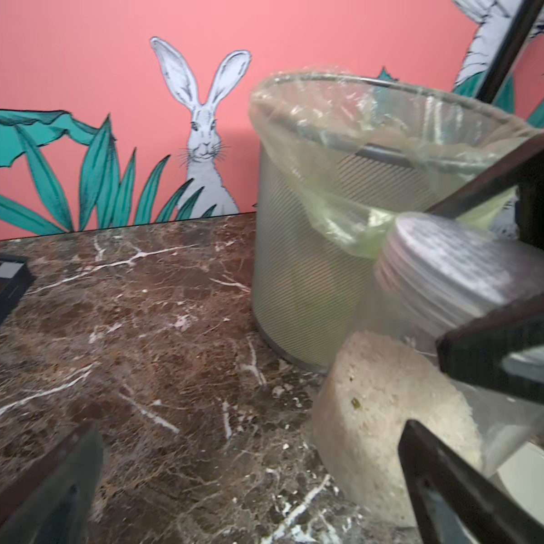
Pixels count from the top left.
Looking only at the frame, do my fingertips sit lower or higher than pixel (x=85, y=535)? Higher.
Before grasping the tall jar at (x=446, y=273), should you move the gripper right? Yes.
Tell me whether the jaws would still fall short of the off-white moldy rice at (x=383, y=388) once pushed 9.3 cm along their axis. No.
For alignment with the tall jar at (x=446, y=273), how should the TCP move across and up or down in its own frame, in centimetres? 6.4 cm right, 4.1 cm up.
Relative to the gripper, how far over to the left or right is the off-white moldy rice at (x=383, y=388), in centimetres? 6.4 cm right.
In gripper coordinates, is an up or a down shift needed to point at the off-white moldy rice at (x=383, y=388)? Down.
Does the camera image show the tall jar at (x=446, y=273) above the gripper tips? Yes.
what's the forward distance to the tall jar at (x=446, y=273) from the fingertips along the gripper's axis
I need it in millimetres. 24 mm.
